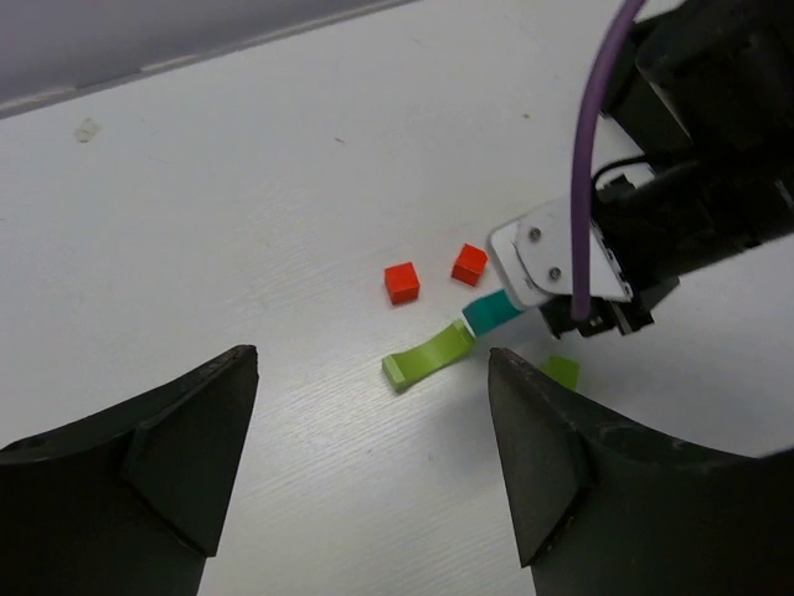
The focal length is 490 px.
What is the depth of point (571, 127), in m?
0.528
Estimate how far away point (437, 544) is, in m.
0.364
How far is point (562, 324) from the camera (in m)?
0.231
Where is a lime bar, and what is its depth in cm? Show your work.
Location: (414, 365)
Endpoints: (423, 345), (437, 371)
Size in the image = sqrt((437 - 423)^2 + (371 - 345)^2) = 30 px
Physical size: about 2.5 cm
Depth = focal length * physical size / size in the image = 490 * 2.5 / 30 = 40.8 cm
